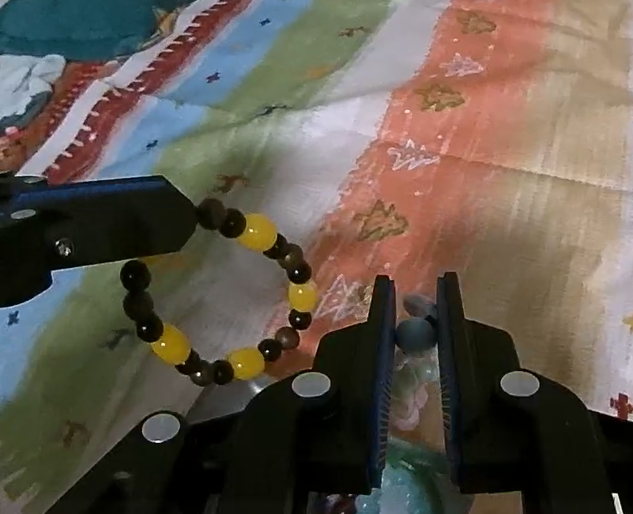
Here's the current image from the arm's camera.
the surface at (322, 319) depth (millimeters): 315
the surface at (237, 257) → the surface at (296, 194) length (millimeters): 70
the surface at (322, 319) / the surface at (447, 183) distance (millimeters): 141
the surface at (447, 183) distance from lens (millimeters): 354
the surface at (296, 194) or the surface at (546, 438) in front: surface at (546, 438)
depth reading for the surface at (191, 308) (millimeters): 347
